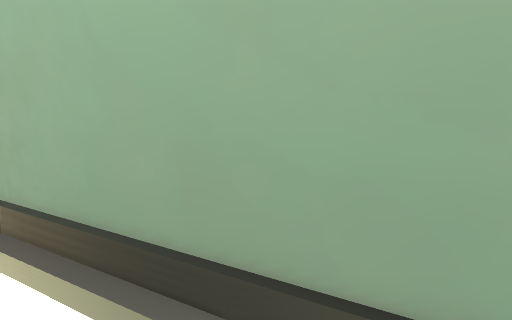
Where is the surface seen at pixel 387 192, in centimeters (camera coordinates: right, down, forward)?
(8.4, 2.1, 26.9)

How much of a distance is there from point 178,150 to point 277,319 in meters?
0.17

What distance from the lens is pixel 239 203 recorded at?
0.35 metres

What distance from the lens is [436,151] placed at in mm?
243

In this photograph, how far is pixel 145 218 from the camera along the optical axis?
43.4cm

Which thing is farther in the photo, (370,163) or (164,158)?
(164,158)

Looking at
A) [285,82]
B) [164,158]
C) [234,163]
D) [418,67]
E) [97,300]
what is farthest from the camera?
[97,300]

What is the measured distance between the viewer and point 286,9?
0.883 feet

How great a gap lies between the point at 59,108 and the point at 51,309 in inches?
17.25

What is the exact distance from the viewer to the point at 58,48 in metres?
0.43

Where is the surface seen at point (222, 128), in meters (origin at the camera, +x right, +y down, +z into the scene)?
(-0.027, -0.025, 0.333)

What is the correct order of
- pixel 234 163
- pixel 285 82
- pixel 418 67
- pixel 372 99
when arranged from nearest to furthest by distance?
pixel 418 67 → pixel 372 99 → pixel 285 82 → pixel 234 163

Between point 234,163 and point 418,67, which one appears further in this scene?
point 234,163

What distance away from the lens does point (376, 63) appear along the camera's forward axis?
0.810 feet

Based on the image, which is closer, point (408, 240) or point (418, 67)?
point (418, 67)

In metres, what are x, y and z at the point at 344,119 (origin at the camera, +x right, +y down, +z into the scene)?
(0.057, -0.026, 0.270)

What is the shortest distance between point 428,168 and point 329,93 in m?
0.08

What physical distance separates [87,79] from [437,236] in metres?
0.34

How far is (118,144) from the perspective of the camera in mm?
420

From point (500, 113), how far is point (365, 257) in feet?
0.43

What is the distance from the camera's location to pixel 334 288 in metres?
0.32

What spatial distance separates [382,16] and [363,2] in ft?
0.05

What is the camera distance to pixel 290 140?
0.30 meters
